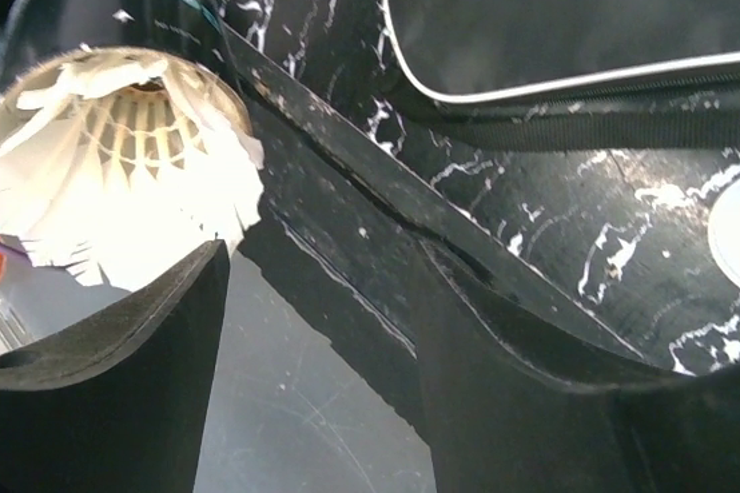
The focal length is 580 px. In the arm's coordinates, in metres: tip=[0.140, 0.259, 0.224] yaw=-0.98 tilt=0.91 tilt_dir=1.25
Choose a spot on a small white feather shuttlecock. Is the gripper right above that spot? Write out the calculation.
Small white feather shuttlecock: at (116, 159)
Where the gripper would land: (559, 157)
Error right in the picture ≈ -0.044 m
Error up in the picture ≈ 0.025 m
Picture right, in the arm's axes = (cos(yaw), sin(yaw)) = (cos(-0.98), sin(-0.98)) = (0.557, -0.830)
Picture up, in the arm's axes = (-sin(yaw), cos(yaw)) = (0.830, 0.557)
Move = error right * picture right + error up * picture up = -0.044 * (0.557, -0.830) + 0.025 * (0.830, 0.557) = (-0.004, 0.050) m
Target = tip + move = (0.140, 0.259) + (-0.004, 0.050) = (0.136, 0.309) m
Distance to move = sqrt((-0.004)^2 + 0.050^2) = 0.050 m
Lined up (within 0.02 m)? 0.050 >= 0.02, so no
